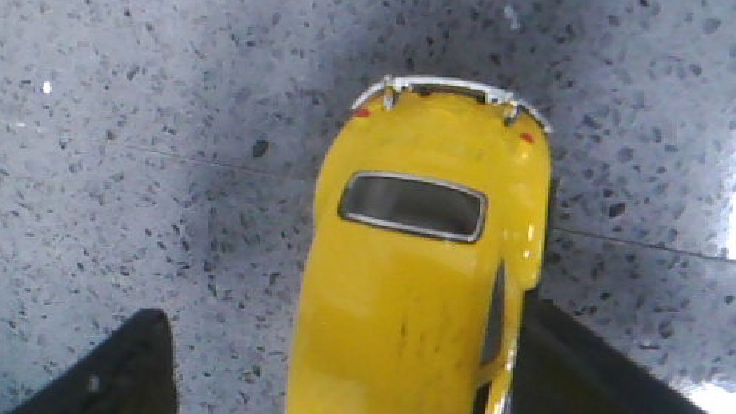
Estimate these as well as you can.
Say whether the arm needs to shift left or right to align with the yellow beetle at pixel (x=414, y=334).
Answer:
Hmm, right.
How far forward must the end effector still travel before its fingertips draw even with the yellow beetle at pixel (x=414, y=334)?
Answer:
0.7 centimetres in the pointing direction.
